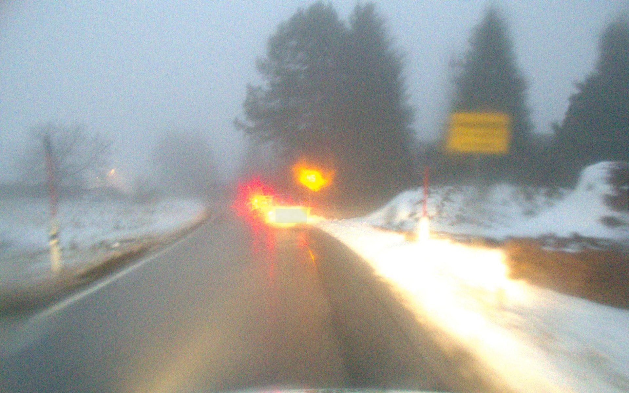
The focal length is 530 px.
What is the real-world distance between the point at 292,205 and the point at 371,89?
9.34 m

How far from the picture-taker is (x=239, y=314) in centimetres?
672

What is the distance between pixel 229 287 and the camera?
8.55m

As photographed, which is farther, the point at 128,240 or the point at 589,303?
the point at 128,240

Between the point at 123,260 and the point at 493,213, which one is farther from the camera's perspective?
the point at 493,213

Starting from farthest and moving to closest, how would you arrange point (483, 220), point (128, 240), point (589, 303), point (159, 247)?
point (483, 220), point (128, 240), point (159, 247), point (589, 303)

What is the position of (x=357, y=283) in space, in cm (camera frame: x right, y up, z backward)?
(65, -146, -899)

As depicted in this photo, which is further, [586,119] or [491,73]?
[586,119]

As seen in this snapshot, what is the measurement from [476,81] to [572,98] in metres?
8.57

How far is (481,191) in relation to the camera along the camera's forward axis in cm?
2206

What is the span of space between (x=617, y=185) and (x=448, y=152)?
6471 mm

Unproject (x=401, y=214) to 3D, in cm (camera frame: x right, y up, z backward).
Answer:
(311, -77, -2006)

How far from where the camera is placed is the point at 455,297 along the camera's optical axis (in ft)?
22.1

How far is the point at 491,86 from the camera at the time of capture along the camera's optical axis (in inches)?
1080

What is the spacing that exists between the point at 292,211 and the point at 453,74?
13.8m

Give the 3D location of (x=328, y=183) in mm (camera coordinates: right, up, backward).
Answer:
(494, 532, -29104)

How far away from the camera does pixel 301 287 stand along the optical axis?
844cm

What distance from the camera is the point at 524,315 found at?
20.5 ft

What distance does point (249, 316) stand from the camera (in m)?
6.56

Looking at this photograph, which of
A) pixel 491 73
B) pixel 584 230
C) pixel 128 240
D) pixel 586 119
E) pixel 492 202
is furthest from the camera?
pixel 586 119

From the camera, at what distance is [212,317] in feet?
21.8

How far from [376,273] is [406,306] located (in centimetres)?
283

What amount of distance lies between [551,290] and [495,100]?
71.8 feet
